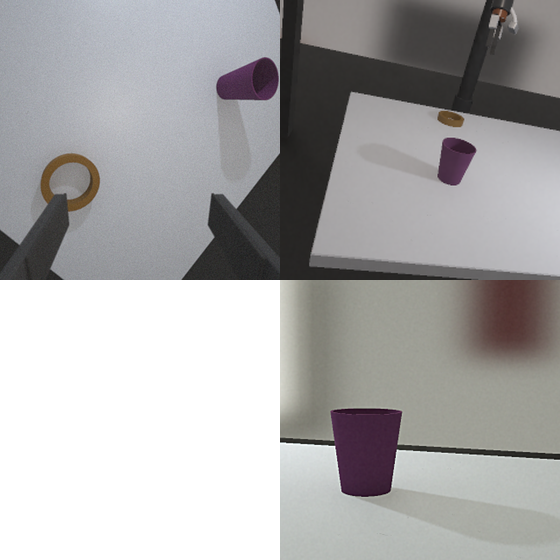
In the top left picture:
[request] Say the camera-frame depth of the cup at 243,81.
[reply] 16.9 inches
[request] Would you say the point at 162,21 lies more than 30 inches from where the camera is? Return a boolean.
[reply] false
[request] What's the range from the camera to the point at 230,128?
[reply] 21.3 inches
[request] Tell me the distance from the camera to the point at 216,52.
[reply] 19.6 inches
